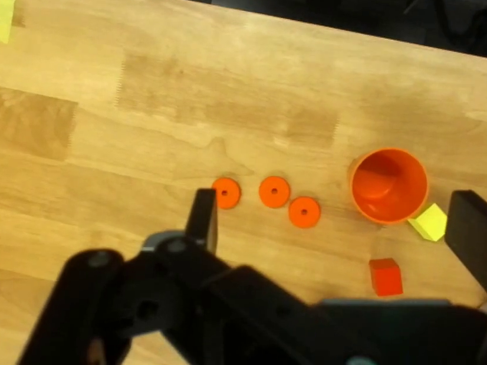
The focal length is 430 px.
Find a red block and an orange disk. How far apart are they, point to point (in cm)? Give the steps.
Red block: pixel (383, 266), depth ≈ 49.5 cm
Orange disk: pixel (273, 187), depth ≈ 51.5 cm
Offset in the image plane ≈ 15.3 cm
Depth offset = 51.5 - 49.5 = 2.0 cm
Distance = sqrt(offset in the image plane^2 + depth offset^2) = sqrt(15.3^2 + 2.0^2) = 15.4 cm
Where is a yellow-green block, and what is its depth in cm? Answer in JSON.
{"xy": [430, 221], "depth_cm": 48.8}
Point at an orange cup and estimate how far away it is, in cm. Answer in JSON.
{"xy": [388, 184], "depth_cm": 50.8}
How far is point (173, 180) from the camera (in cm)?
53.2
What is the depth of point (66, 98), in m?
0.534
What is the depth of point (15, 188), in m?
0.544
